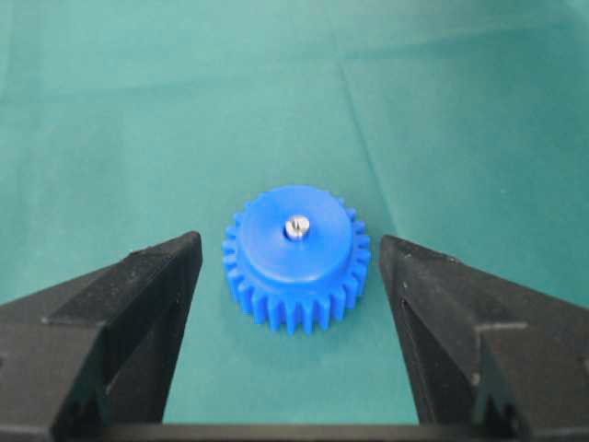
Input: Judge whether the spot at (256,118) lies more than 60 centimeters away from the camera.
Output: nope
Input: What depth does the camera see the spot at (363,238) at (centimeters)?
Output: 32.2
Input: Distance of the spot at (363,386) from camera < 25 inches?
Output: yep
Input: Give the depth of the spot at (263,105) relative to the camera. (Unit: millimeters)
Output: 412
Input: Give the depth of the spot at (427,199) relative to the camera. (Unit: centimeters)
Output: 37.0
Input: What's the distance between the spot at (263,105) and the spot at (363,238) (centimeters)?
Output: 14.1
